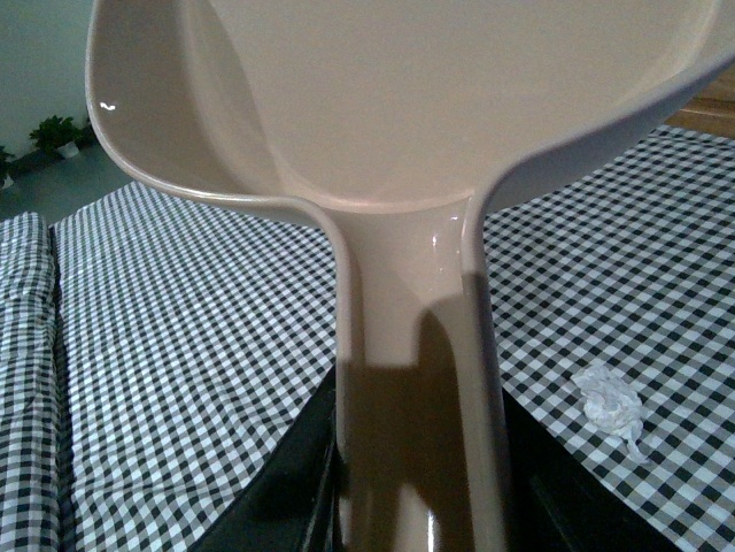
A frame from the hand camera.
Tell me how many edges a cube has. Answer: 12 edges
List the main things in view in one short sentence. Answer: There is a glossy pale pink scoop-like object with a handle, a crumpled white tissue-like piece, checkered fabric and some green potted plants.
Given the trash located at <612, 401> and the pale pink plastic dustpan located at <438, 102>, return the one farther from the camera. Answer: The trash
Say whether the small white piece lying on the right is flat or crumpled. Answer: It is crumpled
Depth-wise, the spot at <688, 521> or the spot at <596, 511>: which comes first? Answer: The spot at <596, 511>
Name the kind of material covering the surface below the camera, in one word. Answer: Fabric
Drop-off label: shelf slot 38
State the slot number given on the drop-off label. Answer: Slot 38
